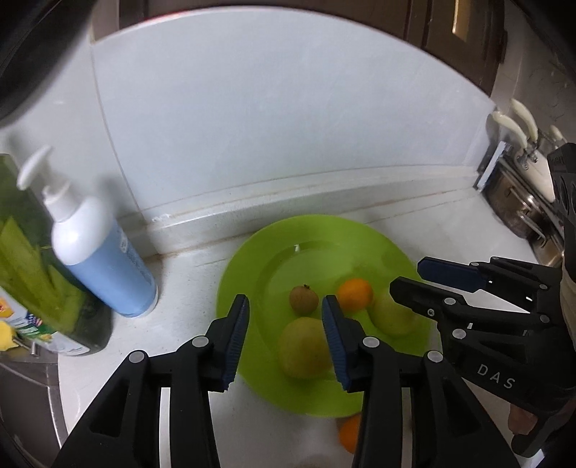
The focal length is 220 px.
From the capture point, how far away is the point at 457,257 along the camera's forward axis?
0.27m

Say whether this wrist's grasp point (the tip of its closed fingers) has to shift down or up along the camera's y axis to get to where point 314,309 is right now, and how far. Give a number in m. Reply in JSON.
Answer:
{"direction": "down", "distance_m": 0.026}

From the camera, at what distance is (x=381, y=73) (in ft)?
0.56

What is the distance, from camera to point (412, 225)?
304mm

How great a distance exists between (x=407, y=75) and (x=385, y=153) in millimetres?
119

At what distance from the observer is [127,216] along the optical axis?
19.8 centimetres

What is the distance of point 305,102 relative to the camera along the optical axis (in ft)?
0.59

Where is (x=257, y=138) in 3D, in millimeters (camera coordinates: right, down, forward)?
(-27, -103, 196)

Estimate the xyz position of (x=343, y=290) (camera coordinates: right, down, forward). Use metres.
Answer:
(0.053, 0.042, 0.193)

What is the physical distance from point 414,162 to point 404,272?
198 millimetres

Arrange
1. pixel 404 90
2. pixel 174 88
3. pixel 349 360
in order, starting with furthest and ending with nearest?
1. pixel 404 90
2. pixel 174 88
3. pixel 349 360

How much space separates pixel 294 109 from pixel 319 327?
0.19 meters

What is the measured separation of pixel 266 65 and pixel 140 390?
0.728 feet

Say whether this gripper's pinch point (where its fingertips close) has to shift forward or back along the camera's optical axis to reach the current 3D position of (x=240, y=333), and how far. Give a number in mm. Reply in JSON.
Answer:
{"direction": "back", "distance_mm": 34}

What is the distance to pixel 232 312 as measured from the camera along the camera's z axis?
0.336 feet

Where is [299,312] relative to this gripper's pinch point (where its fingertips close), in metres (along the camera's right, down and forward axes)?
(0.013, 0.026, 0.063)

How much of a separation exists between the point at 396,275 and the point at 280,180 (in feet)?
0.56

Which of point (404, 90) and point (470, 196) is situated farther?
point (470, 196)

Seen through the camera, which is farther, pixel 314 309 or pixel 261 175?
pixel 261 175

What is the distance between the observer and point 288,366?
0.15 meters

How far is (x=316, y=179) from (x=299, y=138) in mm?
63

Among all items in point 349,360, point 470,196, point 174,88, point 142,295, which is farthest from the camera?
point 470,196

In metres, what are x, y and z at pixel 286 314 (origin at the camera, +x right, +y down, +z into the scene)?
(0.001, 0.066, 0.204)

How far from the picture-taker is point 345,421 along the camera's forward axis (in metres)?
0.13

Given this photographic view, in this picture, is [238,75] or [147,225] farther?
[147,225]

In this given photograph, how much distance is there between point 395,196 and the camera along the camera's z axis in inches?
12.81

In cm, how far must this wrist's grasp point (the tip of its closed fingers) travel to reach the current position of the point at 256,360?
7.4
